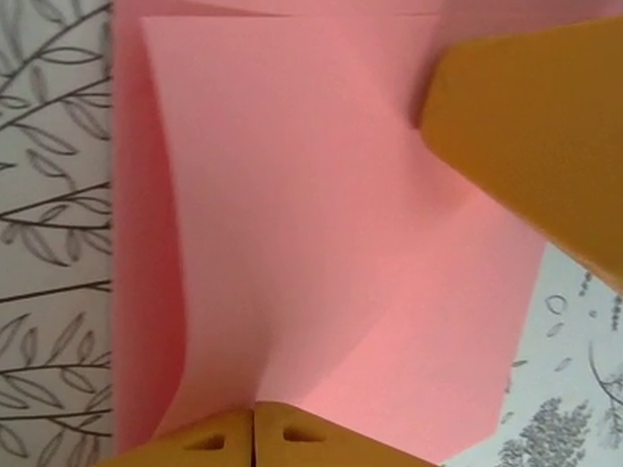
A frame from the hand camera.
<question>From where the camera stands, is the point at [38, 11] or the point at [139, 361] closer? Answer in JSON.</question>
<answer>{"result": "point at [38, 11]"}</answer>
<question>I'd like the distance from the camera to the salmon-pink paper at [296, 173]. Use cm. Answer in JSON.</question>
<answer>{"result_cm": 8.9}</answer>
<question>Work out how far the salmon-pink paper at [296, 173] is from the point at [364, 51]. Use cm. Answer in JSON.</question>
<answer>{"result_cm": 2.0}</answer>
